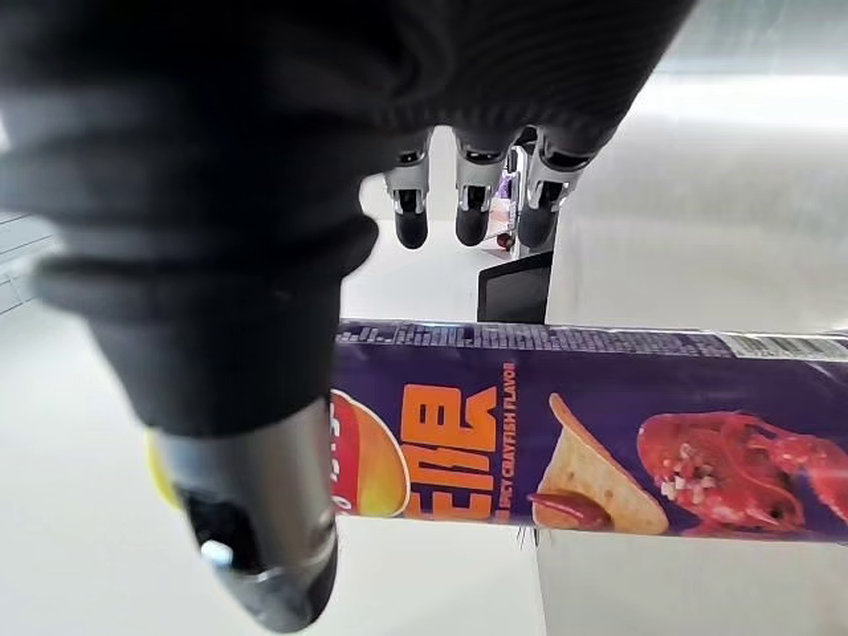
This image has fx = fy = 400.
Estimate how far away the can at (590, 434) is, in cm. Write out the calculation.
Real size ~ 4.9 cm
Edge pixels: (587, 531), (594, 329)
Size in the image = sqrt((594 - 587)**2 + (531 - 329)**2) = 202 px
Depth = focal length * real size / size in the image = 400 * 4.9 / 202 = 9.7 cm
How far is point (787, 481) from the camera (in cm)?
8.8
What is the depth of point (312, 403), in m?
0.07
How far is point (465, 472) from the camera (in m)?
0.10
